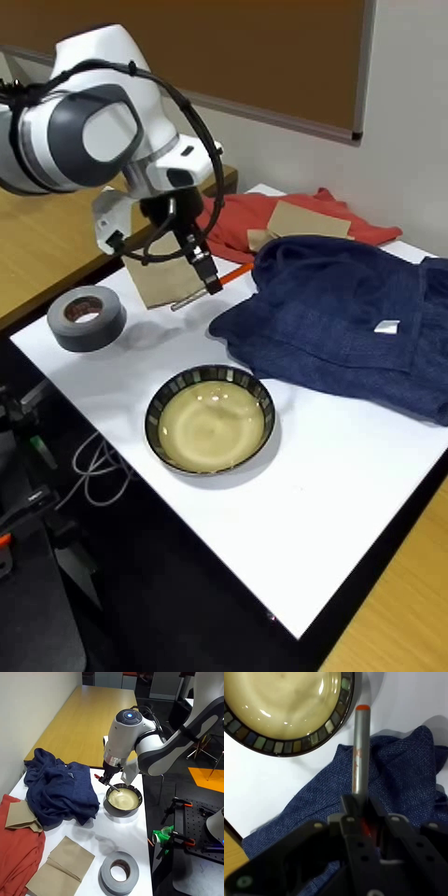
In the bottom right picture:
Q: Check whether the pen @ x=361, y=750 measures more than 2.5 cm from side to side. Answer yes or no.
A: no
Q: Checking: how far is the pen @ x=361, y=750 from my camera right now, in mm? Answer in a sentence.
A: The z-distance from the camera to the pen @ x=361, y=750 is 151 mm.
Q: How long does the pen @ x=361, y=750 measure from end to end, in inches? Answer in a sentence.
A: At full length, the pen @ x=361, y=750 measures close to 2.6 in.
